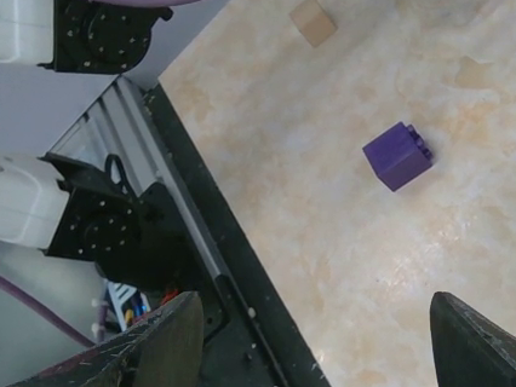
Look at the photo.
Which side edge, right or left, could the purple cube at (400, 156) reach with the shorter sideways trip?
[a] right [b] left
[a]
From the middle of the image, which direction, right or left, should a sideways sweep go so that it reaches the border having never met the purple cube at (400, 156)?
[a] left [b] right
[a]
